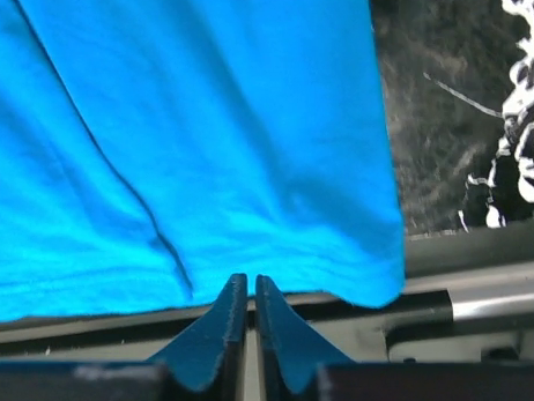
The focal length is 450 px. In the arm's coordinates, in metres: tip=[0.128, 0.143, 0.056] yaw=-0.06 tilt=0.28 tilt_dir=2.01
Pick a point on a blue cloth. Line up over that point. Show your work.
Blue cloth: at (124, 125)
Going straight down, the gripper lands at: (264, 217)
Offset right in the image: about -0.051 m
Offset up in the image: about 0.038 m
Image right, in the arm's axes = (cos(yaw), sin(yaw)) = (cos(-0.06), sin(-0.06)) = (0.998, -0.060)
Image up, in the arm's axes = (-sin(yaw), cos(yaw)) = (0.060, 0.998)
Move = offset right * image right + offset up * image up = -0.051 * (0.998, -0.060) + 0.038 * (0.060, 0.998) = (-0.049, 0.041) m
Goal = tip + move = (0.128, 0.143) + (-0.049, 0.041) = (0.079, 0.184) m
Distance to move = sqrt((-0.049)^2 + 0.041^2) = 0.064 m
Lined up already (within 0.02 m)? 0.064 >= 0.02, so no
